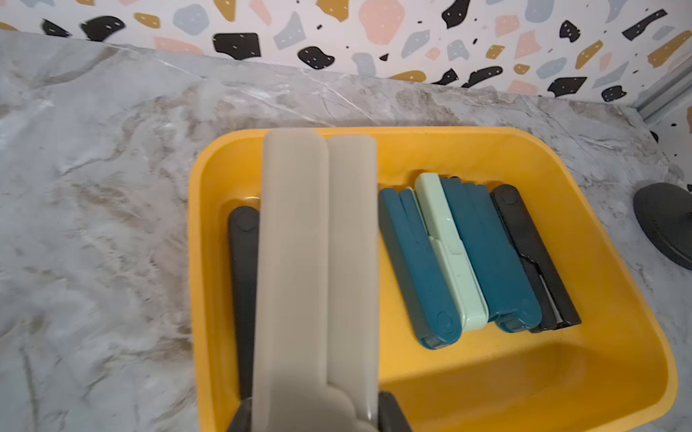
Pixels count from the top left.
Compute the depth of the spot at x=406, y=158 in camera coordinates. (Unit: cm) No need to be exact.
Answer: The depth is 33 centimetres.
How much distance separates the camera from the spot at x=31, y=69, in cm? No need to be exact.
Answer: 30 centimetres, roughly.
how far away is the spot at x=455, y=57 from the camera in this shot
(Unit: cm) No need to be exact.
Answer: It's roughly 48 centimetres from the lens.
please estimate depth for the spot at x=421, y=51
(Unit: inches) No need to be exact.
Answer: About 18 inches from the camera.
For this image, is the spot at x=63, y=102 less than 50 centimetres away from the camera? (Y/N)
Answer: Y
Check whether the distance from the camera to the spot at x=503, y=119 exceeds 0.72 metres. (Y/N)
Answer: N
